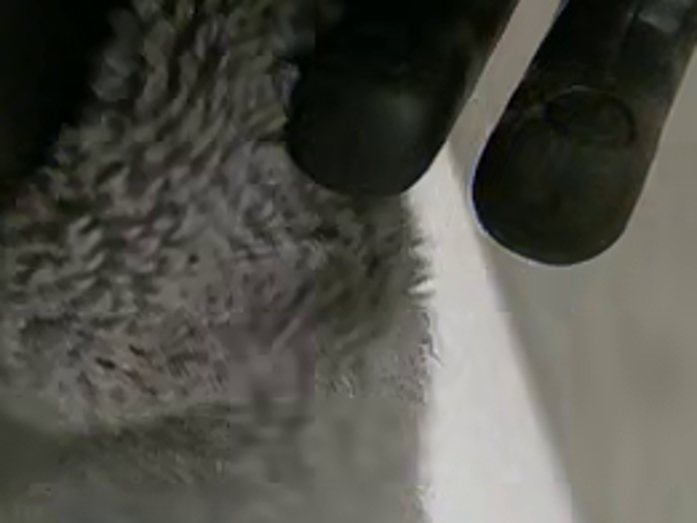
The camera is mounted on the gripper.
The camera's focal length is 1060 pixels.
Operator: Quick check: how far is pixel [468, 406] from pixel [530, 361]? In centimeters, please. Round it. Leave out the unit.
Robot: 12
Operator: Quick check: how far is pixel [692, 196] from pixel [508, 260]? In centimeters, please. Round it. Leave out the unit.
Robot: 11
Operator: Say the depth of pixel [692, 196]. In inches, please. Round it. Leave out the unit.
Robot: 24
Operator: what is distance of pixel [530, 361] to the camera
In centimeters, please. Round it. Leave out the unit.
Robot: 66
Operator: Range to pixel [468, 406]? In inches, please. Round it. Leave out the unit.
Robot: 21
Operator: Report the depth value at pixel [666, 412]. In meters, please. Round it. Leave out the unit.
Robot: 0.62
